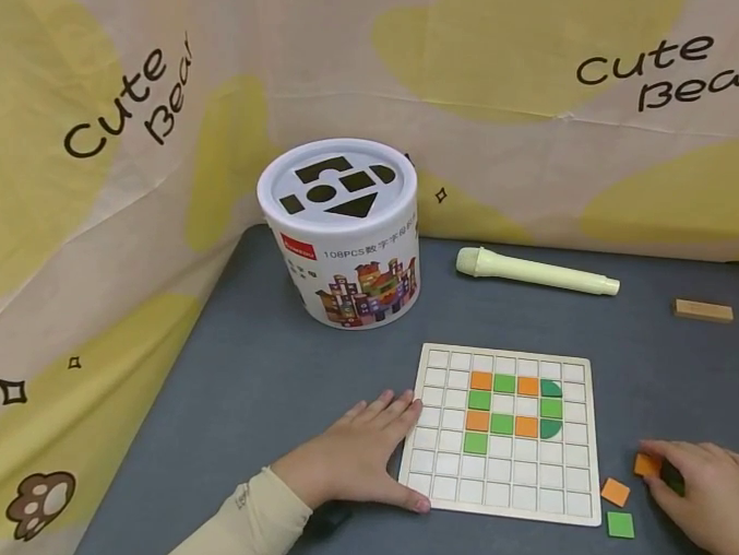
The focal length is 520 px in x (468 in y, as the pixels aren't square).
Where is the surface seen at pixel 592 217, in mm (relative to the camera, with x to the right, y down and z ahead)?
(311, -93, 686)

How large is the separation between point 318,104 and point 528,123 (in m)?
0.255

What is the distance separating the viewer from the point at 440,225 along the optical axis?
760 mm

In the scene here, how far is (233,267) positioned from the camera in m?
0.814

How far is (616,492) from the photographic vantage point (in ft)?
1.774

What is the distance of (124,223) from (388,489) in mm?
395

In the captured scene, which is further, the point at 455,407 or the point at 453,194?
the point at 453,194

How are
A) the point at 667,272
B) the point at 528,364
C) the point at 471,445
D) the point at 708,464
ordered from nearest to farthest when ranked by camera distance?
the point at 708,464, the point at 471,445, the point at 528,364, the point at 667,272

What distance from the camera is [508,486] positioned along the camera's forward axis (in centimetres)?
55.9

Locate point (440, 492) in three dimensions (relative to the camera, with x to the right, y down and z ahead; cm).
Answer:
(7.9, 26.7, 56.6)

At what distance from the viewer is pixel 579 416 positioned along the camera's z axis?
1.963 ft

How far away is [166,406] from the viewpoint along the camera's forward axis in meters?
0.676

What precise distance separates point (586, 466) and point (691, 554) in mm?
132

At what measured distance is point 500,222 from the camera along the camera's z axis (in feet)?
2.417

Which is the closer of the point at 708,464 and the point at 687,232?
the point at 708,464

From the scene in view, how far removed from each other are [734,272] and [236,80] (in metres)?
0.762

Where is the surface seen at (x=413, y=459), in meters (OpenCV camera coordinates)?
(0.052, 0.234, 0.592)

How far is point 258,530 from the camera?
18.02 inches

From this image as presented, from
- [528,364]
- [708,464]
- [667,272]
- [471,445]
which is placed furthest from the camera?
[667,272]

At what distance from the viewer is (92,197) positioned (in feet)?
1.673

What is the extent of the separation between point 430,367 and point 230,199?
0.394 m

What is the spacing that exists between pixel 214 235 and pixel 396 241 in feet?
0.985

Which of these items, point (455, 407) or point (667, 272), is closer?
point (455, 407)
